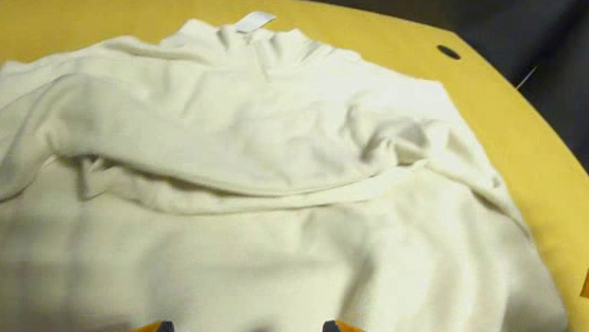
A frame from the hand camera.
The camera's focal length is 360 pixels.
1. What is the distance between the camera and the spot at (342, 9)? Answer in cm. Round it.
60 cm
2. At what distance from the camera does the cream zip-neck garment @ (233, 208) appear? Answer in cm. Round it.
24 cm
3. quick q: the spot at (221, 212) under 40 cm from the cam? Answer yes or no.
Yes
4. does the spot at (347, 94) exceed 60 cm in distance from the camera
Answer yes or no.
No
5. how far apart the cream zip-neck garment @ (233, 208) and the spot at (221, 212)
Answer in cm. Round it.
1 cm
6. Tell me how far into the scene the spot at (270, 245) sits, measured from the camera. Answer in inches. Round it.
9 in
